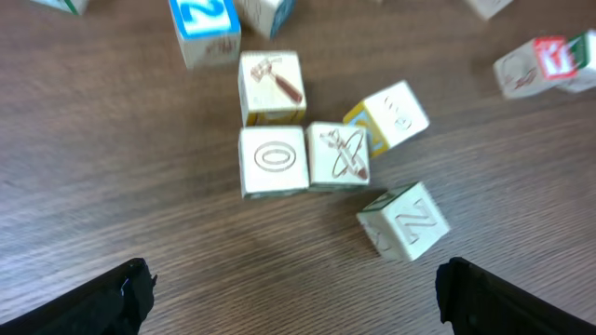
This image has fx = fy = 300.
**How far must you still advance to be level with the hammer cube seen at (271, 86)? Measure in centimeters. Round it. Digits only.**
8

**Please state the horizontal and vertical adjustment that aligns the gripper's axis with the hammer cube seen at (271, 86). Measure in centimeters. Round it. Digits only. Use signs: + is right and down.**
(-1, -4)

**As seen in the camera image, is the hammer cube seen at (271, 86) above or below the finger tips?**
above

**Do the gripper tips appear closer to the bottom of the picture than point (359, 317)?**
no

